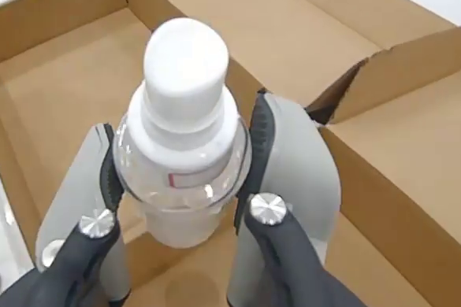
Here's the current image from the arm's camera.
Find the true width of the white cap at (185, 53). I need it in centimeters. Around 1.6 cm.
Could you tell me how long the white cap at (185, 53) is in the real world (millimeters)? Around 25 mm.
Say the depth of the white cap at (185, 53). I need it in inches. Around 3.1 in.
